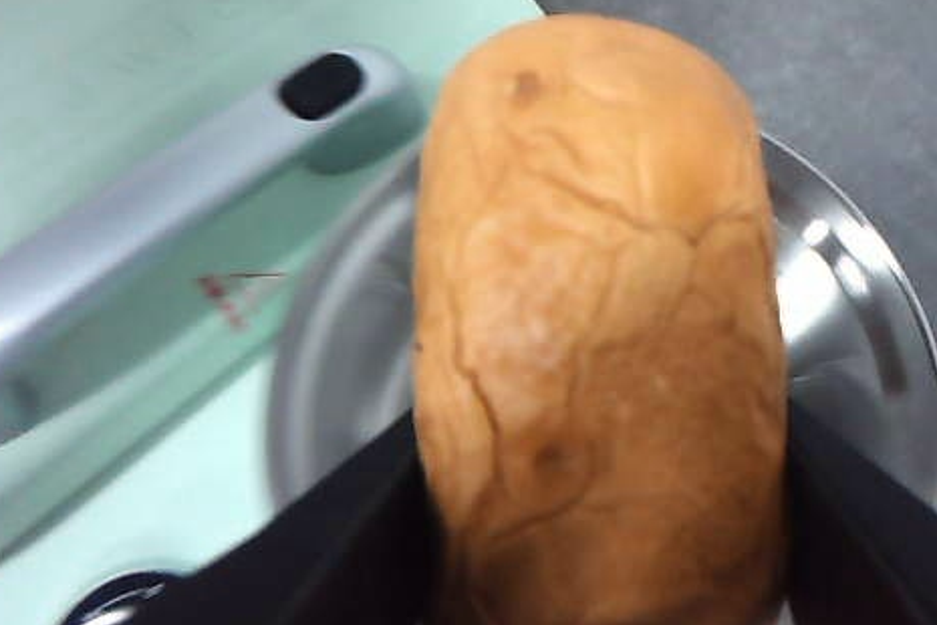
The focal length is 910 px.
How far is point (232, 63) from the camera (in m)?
0.277
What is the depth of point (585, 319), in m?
0.101
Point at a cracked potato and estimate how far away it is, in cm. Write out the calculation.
Pixel: (599, 345)
Opposite edges: (414, 355), (784, 355)
Apparent size = 784 - 414 = 370 px
Physical size: about 4.5 cm
Distance from the camera = focal length * physical size / apparent size = 910 * 4.5 / 370 = 11.1 cm
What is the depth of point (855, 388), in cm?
22.3
